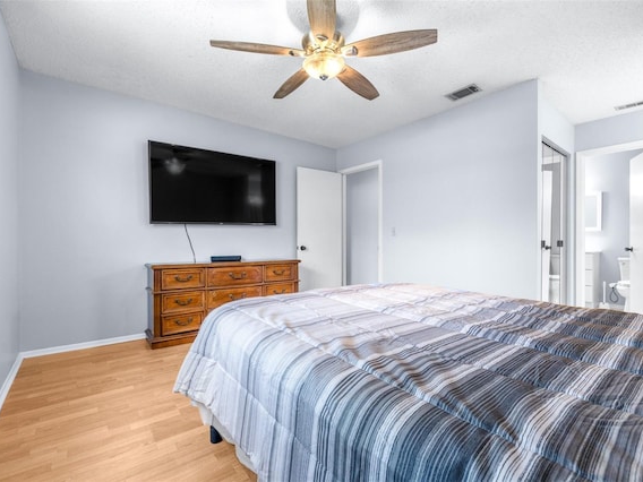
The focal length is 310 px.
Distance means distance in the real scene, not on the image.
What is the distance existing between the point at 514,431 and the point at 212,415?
131 centimetres

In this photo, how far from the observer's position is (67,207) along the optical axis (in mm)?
2802

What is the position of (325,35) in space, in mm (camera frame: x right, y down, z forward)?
(24, -1166, 1739)

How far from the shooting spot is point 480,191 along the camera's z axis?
3.07 meters

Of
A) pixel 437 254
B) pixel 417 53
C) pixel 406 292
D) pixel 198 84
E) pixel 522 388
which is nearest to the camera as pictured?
pixel 522 388

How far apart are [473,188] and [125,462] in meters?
3.38

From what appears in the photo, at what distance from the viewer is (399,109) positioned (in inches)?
132

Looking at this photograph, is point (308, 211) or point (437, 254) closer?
point (437, 254)

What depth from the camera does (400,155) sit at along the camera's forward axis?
12.7ft

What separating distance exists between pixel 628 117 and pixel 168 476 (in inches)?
196

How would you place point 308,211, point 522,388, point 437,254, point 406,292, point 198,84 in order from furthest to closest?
point 308,211 > point 437,254 > point 198,84 > point 406,292 > point 522,388

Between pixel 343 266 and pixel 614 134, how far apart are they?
11.9 feet

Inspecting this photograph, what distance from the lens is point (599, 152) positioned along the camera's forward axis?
11.3ft

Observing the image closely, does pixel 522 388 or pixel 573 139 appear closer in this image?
pixel 522 388

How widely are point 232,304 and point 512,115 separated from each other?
2968mm

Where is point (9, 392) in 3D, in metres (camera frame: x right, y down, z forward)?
(-2.07, 1.00, 2.04)

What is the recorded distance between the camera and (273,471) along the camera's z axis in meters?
0.90

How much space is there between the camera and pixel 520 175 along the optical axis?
278cm

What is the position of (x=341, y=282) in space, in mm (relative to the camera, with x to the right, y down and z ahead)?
(315, 650, 4799)

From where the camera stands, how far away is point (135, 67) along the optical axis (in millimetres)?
2560

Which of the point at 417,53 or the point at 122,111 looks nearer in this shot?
the point at 417,53

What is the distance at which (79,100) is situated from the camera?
2849mm

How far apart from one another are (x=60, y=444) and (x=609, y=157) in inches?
270
